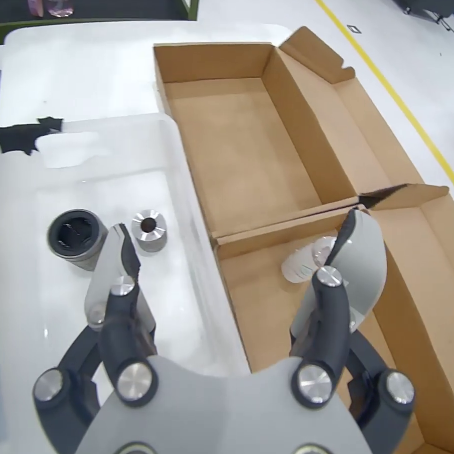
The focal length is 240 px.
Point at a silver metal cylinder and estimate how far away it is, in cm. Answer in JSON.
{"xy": [77, 233], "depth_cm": 26.7}
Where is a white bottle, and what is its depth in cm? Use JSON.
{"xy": [298, 268], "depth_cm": 28.6}
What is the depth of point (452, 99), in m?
2.030
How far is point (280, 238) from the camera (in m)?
0.318
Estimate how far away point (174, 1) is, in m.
0.830
